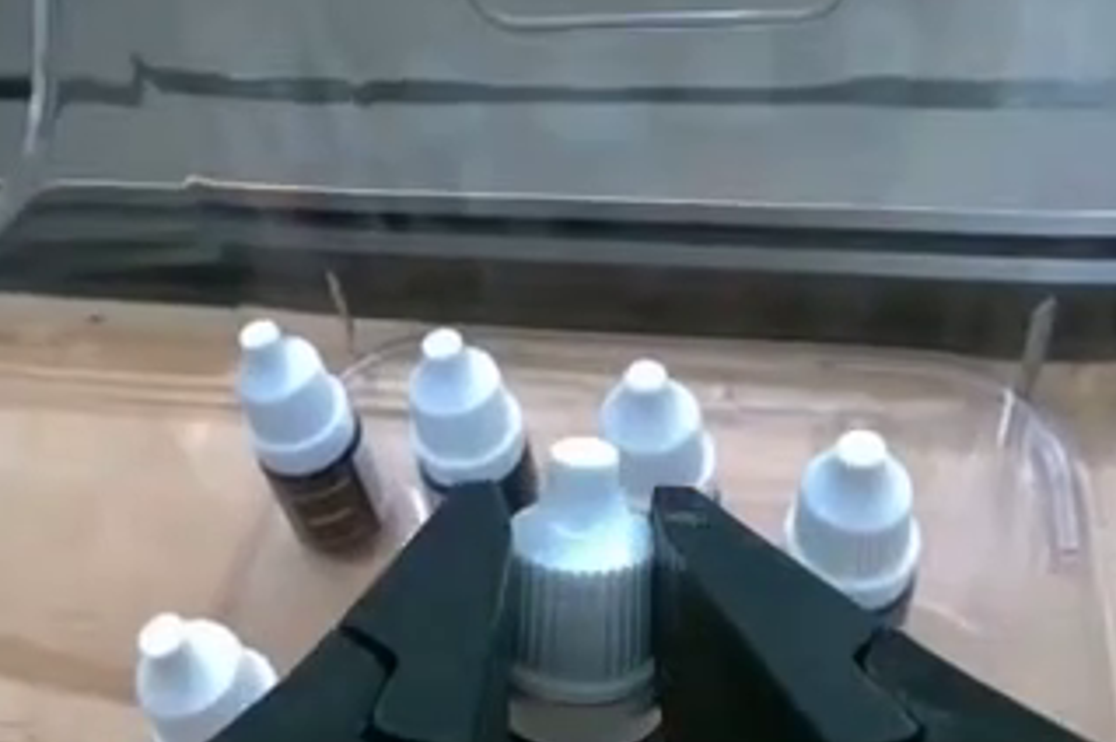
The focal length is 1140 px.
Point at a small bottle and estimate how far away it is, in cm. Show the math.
Pixel: (306, 432)
Edges: (255, 452), (355, 419)
Span in the image = √((355 - 255)² + (452 - 419)²) = 105 px
Actual span ≈ 1.7 cm
Depth = focal length × actual span / span in the image = 1140 × 1.7 / 105 = 18.5 cm
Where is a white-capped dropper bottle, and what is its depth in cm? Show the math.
Pixel: (197, 680)
Edges: (145, 710), (233, 636)
Span in the image = √((233 - 145)² + (710 - 636)²) = 115 px
Actual span ≈ 1.4 cm
Depth = focal length × actual span / span in the image = 1140 × 1.4 / 115 = 13.9 cm
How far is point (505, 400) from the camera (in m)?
0.177
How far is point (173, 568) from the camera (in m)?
0.214
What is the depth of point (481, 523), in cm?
9.5
